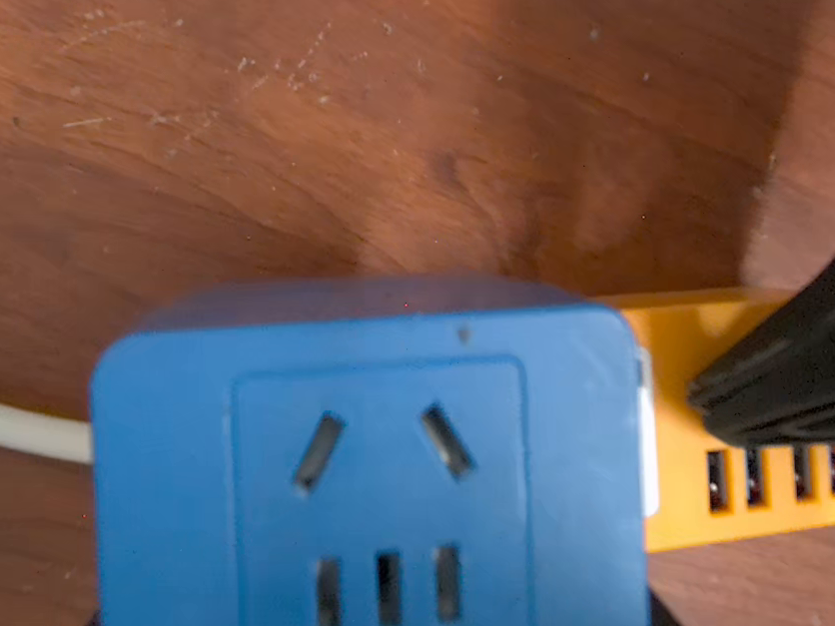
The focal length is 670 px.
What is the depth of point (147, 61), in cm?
15.5
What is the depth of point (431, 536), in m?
0.071
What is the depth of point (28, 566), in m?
0.148
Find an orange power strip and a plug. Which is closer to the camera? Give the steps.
Orange power strip: at (732, 491), depth: about 14.9 cm
Plug: at (373, 583), depth: about 7.0 cm
Depths: 7.0 < 14.9
Closer to the camera: plug
